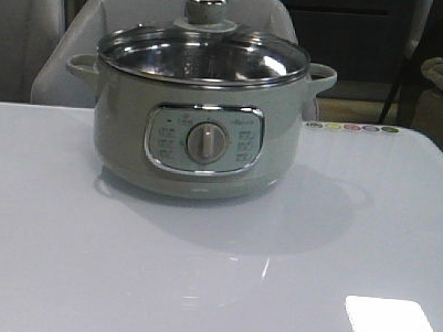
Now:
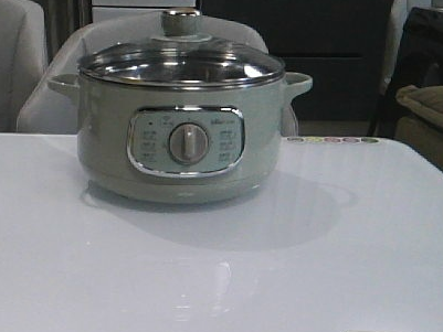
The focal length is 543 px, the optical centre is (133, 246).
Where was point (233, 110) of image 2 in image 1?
[254, 111]
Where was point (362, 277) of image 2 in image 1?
[370, 291]
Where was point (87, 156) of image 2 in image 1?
[103, 145]
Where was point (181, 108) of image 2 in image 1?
[201, 107]
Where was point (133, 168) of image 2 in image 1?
[149, 163]
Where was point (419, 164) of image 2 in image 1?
[437, 161]
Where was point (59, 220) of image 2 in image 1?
[72, 209]
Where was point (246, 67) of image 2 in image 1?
[271, 59]
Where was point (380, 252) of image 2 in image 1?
[390, 262]
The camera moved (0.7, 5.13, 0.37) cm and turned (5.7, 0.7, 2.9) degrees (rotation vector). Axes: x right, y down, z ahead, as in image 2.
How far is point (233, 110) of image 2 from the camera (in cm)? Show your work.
Match in image 1: (254, 111)
Lens distortion: small
Without the rotation = (254, 111) rotated by (-5.7, -0.7, -2.9) degrees = (239, 162)
Disparity in y = 162 − 110 = 52 px
Pixels from centre = 162 − 246 = -84 px
Depth = (focal length × move down − pixels from centre × move ahead) / disparity = (543 × 5.13 − (-84) × 0.37) / 52 = (2785.59 − (-31.08)) / 52 = 2816.67 / 52 = 54.2 cm
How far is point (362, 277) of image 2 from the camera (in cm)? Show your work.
Match in image 1: (370, 291)
Lens distortion: small
Without the rotation = (370, 291) rotated by (-5.7, -0.7, -2.9) degrees = (368, 334)
Disparity in y = 334 − 277 = 57 px
Pixels from centre = 334 − 246 = 88 px
Depth = (focal length × move down − pixels from centre × move ahead) / disparity = (543 × 5.13 − 88 × 0.37) / 57 = (2785.59 − 32.56) / 57 = 2753.03 / 57 = 48.3 cm
